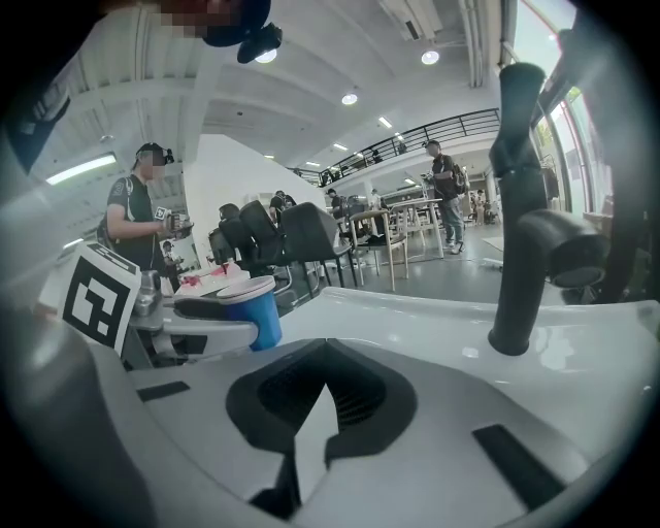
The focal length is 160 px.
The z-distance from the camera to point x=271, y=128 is five hundred centimetres.
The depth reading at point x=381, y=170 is five hundred two centimetres.
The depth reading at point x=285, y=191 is four hundred seven centimetres.
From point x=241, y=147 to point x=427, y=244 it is four hundred ninety-one centimetres.
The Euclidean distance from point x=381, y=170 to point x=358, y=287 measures five hundred twenty-five centimetres.
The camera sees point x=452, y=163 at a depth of one hundred fifty-two centimetres.
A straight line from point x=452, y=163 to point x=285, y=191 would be three hundred ninety centimetres long.
